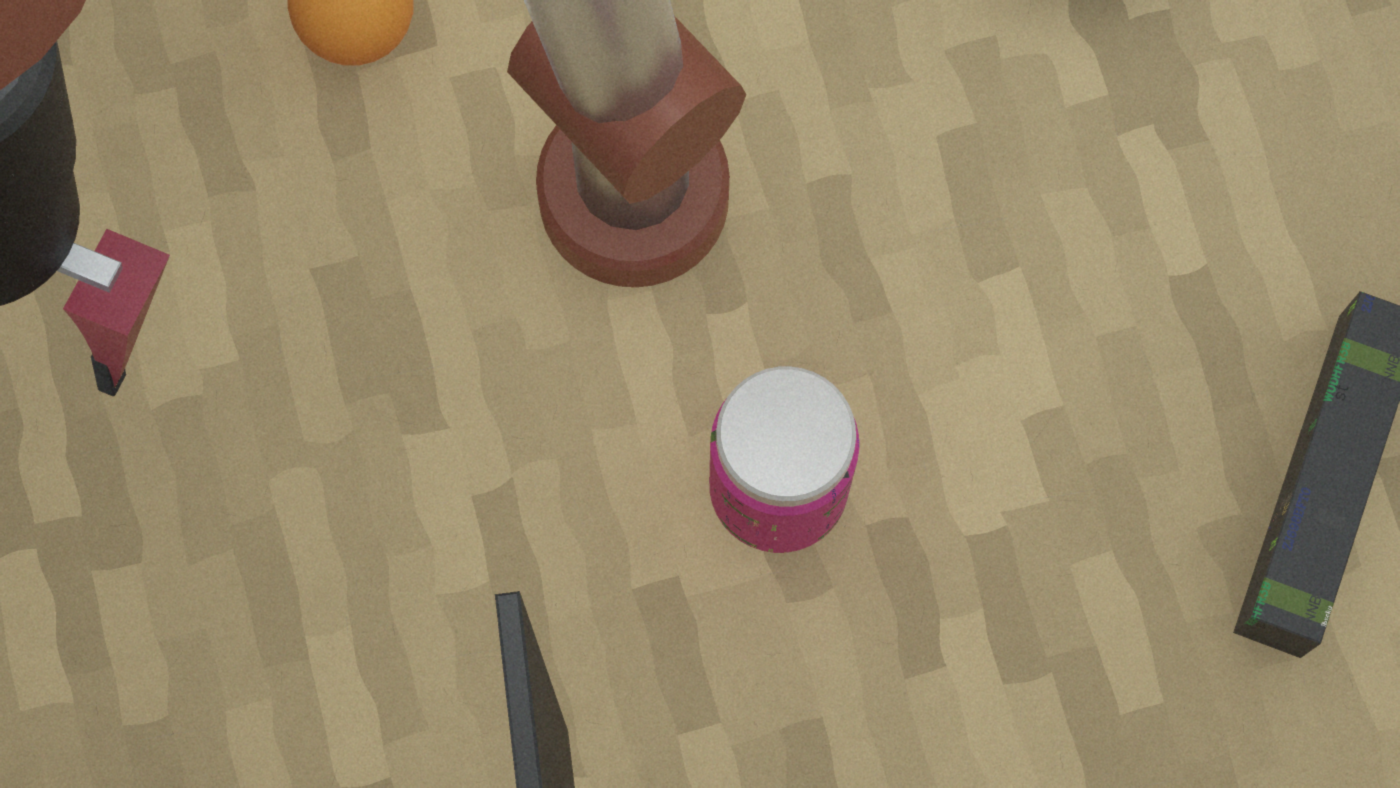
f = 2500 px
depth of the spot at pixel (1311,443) Its depth is about 4.1 feet.
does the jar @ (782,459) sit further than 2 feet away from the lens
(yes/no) yes
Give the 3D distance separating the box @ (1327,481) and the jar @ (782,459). My estimate is 0.9 feet.
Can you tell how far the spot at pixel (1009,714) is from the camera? I'd say 4.1 feet.
